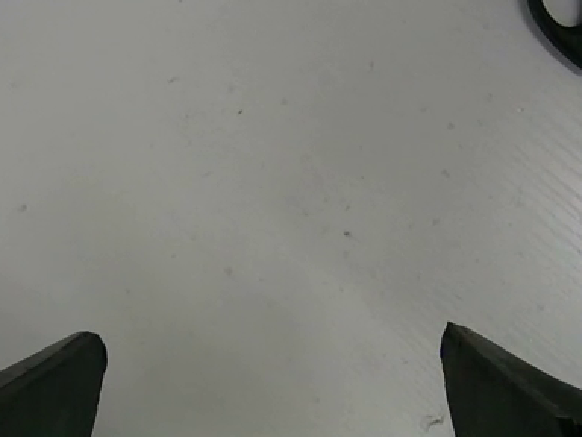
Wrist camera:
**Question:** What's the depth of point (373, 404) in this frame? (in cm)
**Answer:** 25.1 centimetres

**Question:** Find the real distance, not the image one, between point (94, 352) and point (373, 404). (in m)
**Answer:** 0.145 metres

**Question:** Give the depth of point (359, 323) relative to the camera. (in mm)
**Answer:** 256 millimetres

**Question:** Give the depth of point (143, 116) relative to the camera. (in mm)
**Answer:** 289 millimetres

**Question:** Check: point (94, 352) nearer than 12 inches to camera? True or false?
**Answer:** True

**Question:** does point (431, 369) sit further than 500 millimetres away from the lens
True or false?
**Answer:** False

